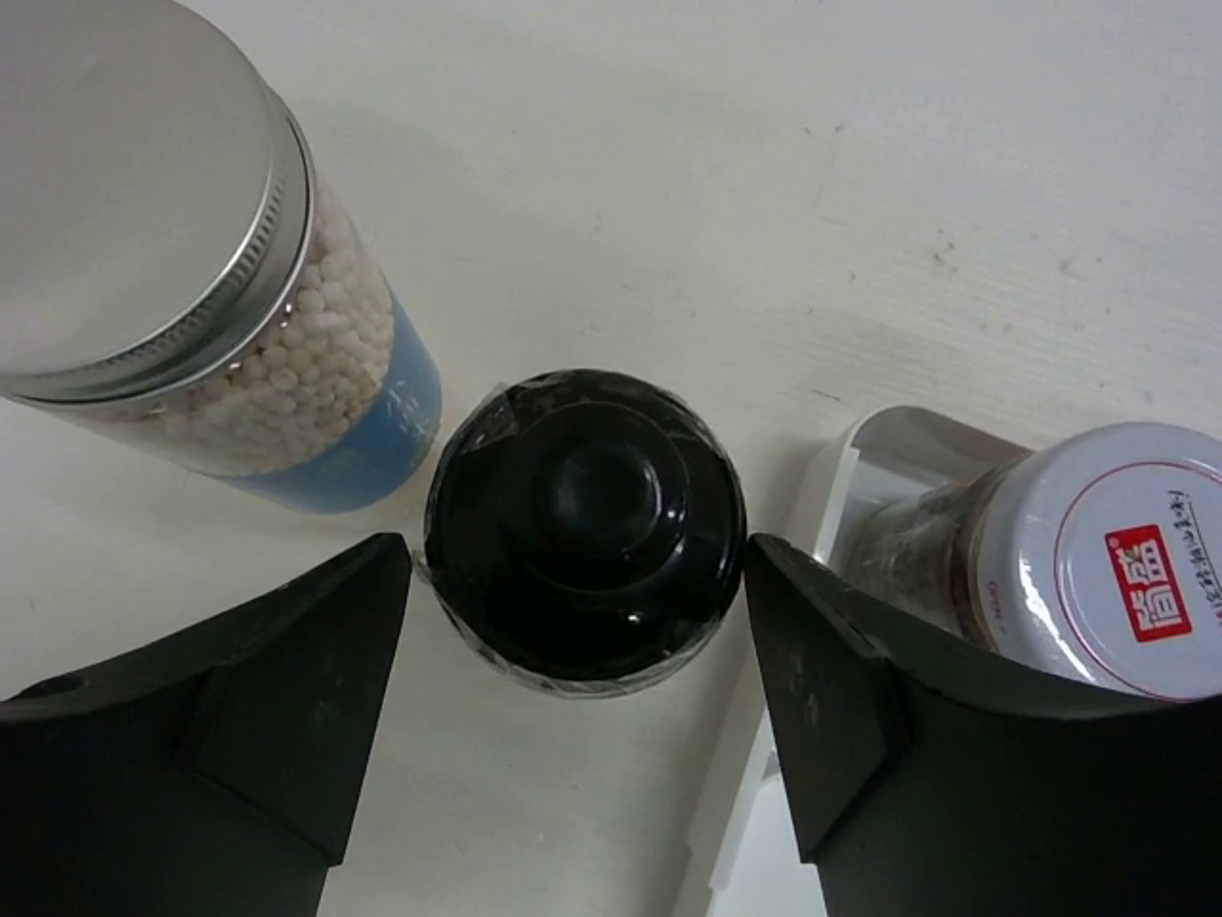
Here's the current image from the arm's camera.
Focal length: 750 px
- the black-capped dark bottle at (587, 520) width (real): 56 mm
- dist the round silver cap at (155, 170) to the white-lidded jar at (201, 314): 20 mm
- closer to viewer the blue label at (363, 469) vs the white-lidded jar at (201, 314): The white-lidded jar
